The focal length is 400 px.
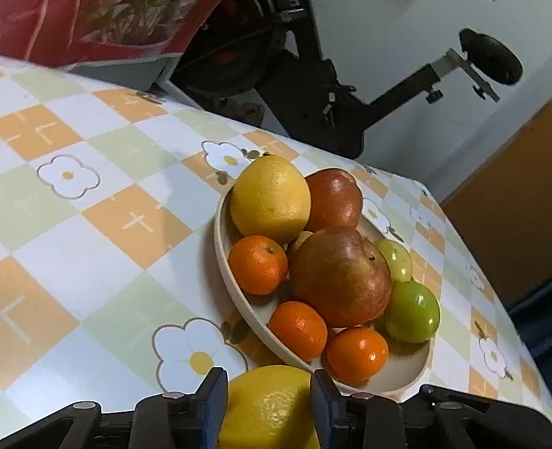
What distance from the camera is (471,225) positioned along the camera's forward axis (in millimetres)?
880

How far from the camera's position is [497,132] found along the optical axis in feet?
4.084

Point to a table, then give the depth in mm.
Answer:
(4, 220), 192 mm

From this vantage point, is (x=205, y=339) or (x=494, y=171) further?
(x=494, y=171)

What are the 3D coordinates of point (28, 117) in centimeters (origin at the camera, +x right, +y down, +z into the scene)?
(-18.2, -8.7, 25.6)

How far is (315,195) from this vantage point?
303 millimetres

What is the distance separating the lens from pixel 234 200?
0.271 meters

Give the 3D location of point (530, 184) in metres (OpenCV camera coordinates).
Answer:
(0.571, -0.110, 0.783)

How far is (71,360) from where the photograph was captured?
0.165 m

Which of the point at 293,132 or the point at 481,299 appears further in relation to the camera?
the point at 293,132

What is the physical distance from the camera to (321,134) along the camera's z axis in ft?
4.150

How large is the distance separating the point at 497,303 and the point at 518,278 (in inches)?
16.96

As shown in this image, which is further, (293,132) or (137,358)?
(293,132)

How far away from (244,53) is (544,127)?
907 mm

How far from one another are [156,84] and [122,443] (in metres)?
1.361

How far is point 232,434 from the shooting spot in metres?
0.147

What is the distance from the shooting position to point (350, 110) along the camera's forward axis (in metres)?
1.196

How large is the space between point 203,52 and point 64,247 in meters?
1.225
